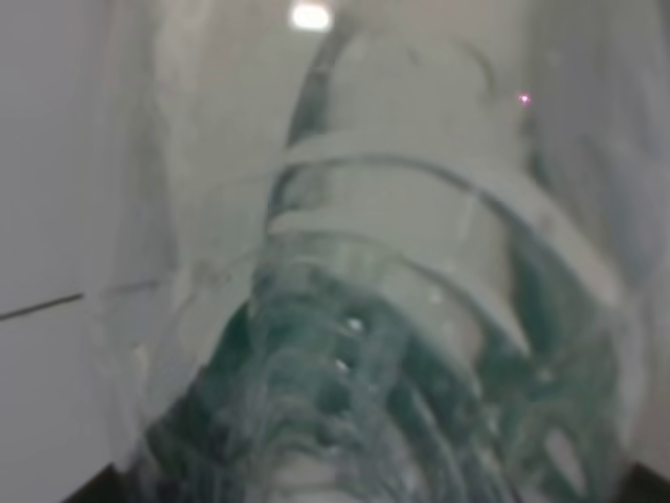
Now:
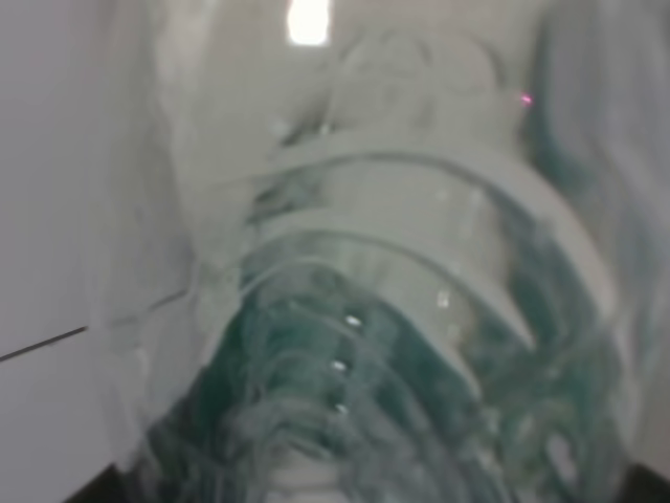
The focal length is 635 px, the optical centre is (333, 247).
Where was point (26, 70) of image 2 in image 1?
[20, 30]
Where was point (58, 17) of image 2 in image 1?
out of view
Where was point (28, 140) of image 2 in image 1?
[15, 101]
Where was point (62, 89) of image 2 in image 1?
[54, 53]
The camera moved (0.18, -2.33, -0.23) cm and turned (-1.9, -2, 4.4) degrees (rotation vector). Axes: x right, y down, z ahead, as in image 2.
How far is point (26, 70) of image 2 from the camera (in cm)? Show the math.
In image 1: (20, 30)
Lens distortion: small
Without the rotation = (20, 30) rotated by (1.9, 2, -4.4) degrees = (27, 34)
Disparity in y = 34 - 70 = -36 px
Pixels from centre = 34 - 247 = -213 px
Depth = (focal length × move down - pixels from centre × move ahead) / disparity = (635 × (-2.33) - (-213) × (-0.23)) / (-36) = (-1479.55 - 48.99) / (-36) = -1528.54 / (-36) = 42.5 cm
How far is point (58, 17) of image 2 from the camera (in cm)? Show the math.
In image 1: out of view, so can't triangulate
Estimated depth ≈ 42.5 cm
